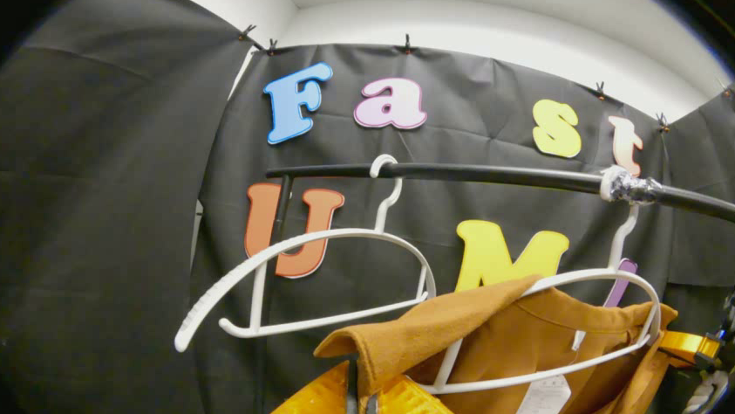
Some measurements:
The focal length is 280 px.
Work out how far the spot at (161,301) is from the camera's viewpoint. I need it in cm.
roughly 60.3 cm

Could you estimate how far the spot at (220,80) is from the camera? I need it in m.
roughly 0.766 m

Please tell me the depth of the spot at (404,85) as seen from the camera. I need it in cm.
roughly 79.8 cm

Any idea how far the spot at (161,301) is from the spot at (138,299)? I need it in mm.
roughly 81 mm

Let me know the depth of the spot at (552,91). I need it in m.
roughly 0.706 m

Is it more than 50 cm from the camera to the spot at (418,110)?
yes

